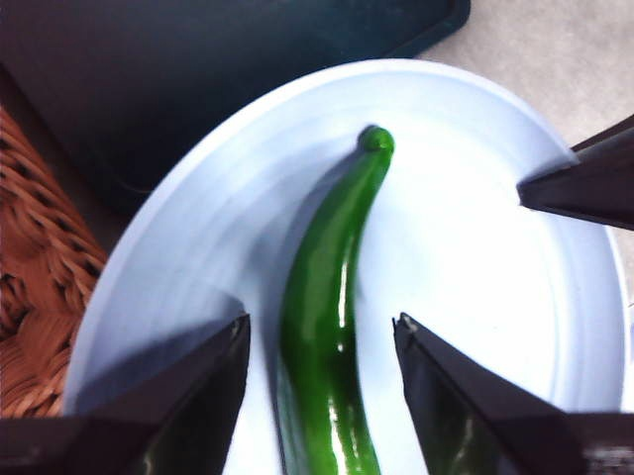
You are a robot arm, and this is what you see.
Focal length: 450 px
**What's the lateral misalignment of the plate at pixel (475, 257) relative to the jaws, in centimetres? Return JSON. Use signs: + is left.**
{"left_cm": -6.0}

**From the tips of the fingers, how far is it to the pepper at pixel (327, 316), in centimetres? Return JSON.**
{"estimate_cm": 0.8}

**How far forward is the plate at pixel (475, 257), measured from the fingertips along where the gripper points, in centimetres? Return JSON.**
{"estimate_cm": 6.4}

